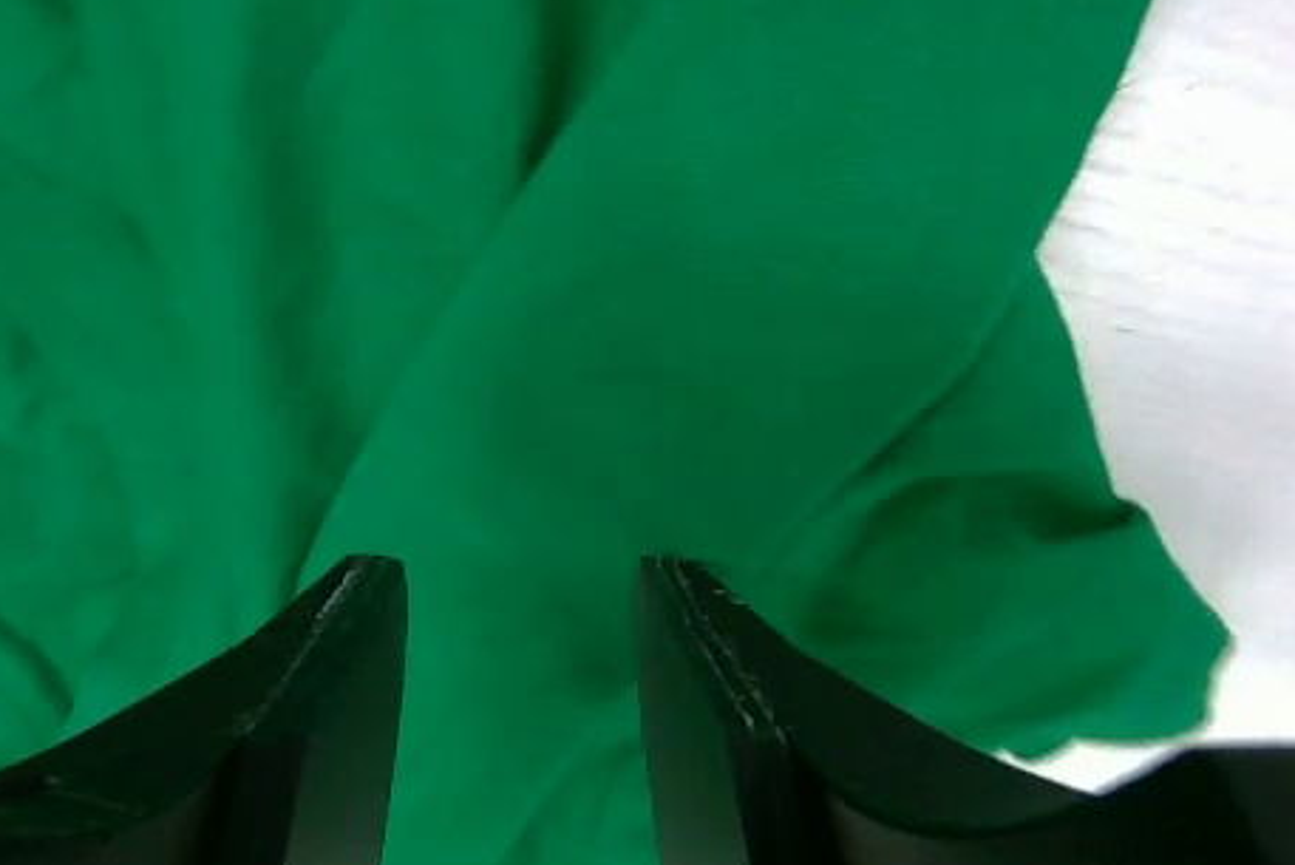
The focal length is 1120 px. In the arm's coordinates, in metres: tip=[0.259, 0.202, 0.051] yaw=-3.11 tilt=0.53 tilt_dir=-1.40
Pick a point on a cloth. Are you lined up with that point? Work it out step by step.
Cloth: pixel (511, 168)
Spot straight below the gripper: (530, 526)
Offset right in the image ≈ -0.003 m
Offset up in the image ≈ 0.052 m
Image right, in the arm's axes = (cos(yaw), sin(yaw)) = (cos(-3.11), sin(-3.11)) = (-1.000, -0.032)
Image up, in the arm's axes = (-sin(yaw), cos(yaw)) = (0.032, -1.000)
Move = offset right × image right + offset up × image up = -0.003 × (-1.000, -0.032) + 0.052 × (0.032, -1.000) = (0.005, -0.052) m
Target = tip + move = (0.259, 0.202) + (0.005, -0.052) = (0.264, 0.150) m
Length of the move = √(0.005² + (-0.052)²) = 0.052 m
Lined up (within 0.02 m)? 0.052 ≥ 0.02, so no
